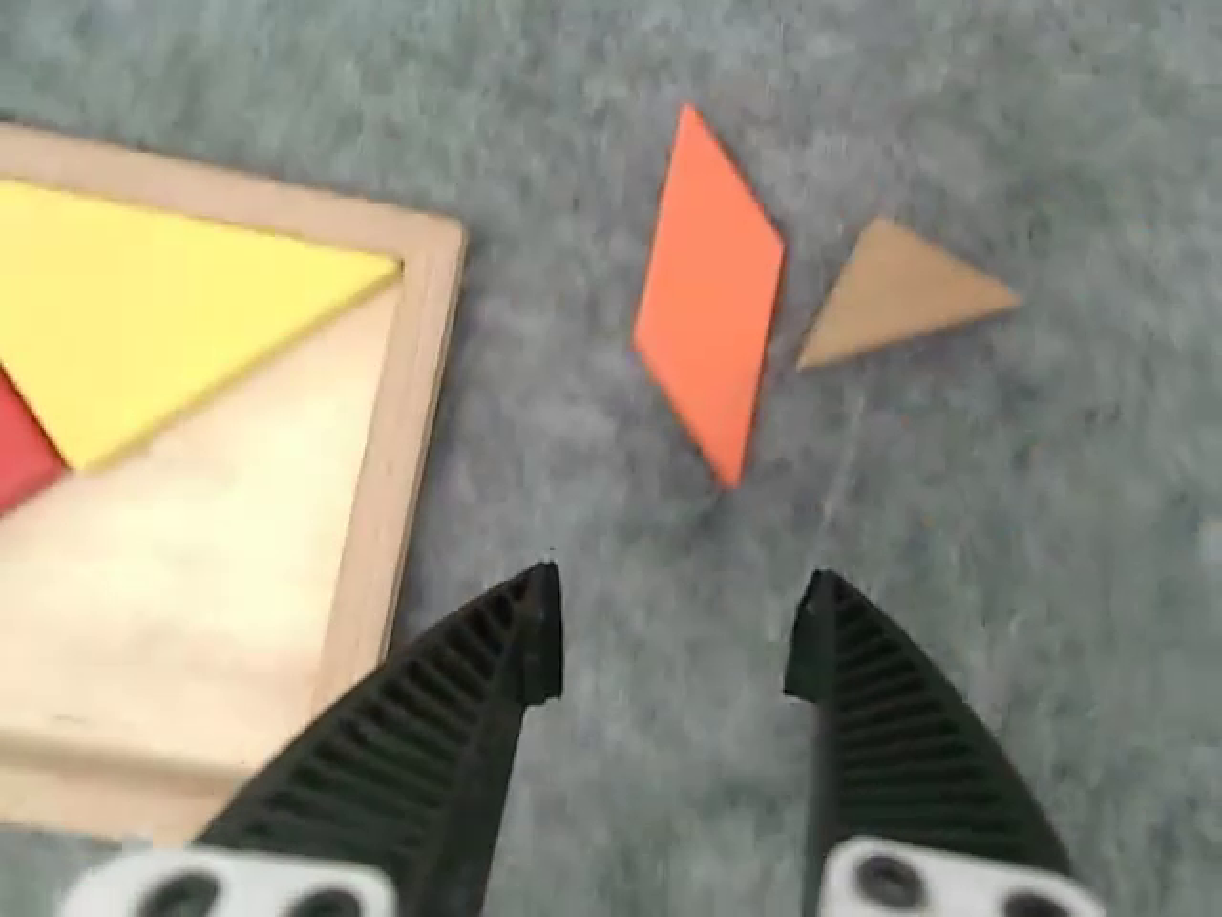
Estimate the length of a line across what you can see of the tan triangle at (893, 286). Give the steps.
Physical span: about 2.5 cm
Edges: (874, 220), (909, 337)
Span in the image = sqrt((909 - 874)^2 + (337 - 220)^2) = 122 px
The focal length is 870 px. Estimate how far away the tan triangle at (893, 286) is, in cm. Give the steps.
Distance = focal length * physical span / span in the image = 870 * 2.5 / 122 = 17.8 cm
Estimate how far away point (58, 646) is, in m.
0.164
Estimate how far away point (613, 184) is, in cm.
17.8
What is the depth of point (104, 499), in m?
0.166
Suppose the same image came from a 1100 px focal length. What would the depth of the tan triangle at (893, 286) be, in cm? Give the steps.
Distance = focal length * physical span / span in the image = 1100 * 2.5 / 122 = 22.5 cm
